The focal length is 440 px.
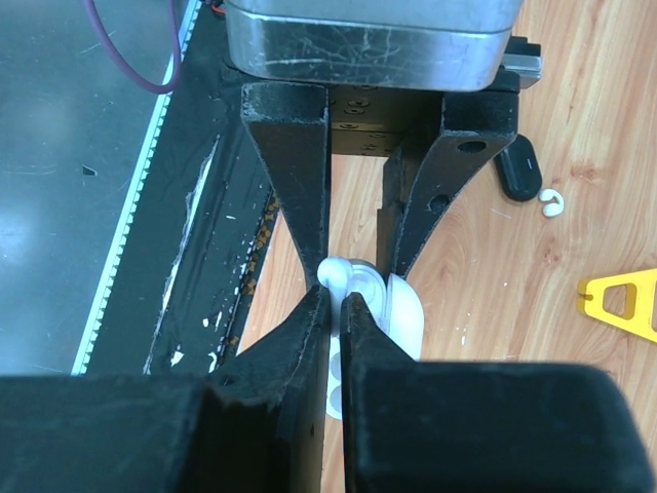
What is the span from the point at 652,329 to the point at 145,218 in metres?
0.519

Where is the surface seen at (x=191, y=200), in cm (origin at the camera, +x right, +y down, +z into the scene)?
(-13.1, -4.4, 43.1)

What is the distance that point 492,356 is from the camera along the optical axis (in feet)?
1.420

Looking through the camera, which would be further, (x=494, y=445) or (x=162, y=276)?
(x=162, y=276)

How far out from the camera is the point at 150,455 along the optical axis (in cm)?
3.1

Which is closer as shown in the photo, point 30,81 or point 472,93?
point 472,93

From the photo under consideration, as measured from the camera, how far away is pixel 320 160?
0.125 metres

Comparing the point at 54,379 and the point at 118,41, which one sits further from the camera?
the point at 118,41

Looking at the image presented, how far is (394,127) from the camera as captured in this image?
0.149m

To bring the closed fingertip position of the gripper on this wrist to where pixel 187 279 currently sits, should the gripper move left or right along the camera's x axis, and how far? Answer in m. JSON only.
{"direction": "left", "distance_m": 0.139}

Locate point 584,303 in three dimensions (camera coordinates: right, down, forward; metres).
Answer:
(0.252, 0.056, 0.417)

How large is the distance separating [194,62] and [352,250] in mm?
237

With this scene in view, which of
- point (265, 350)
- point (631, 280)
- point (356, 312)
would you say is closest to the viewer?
point (265, 350)

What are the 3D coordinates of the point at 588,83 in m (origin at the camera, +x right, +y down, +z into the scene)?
(0.264, -0.165, 0.428)

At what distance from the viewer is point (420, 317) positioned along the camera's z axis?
16.0 cm

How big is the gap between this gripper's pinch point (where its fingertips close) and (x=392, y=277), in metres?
0.026

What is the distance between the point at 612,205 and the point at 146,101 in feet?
1.556

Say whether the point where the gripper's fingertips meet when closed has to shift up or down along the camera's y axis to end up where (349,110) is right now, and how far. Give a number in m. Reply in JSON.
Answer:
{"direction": "up", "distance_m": 0.058}

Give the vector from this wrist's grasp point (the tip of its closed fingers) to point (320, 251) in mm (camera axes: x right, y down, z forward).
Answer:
(-5, -15, 12)

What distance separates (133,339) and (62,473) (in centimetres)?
44.4

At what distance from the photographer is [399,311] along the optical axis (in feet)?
0.520

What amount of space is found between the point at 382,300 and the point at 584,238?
0.360m

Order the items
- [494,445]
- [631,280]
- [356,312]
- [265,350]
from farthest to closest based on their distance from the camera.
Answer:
[631,280] > [356,312] > [265,350] > [494,445]

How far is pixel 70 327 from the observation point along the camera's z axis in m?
0.435

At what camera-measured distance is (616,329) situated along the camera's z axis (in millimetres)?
431

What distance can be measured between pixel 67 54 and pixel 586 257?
54.8cm

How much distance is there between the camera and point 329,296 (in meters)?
0.140
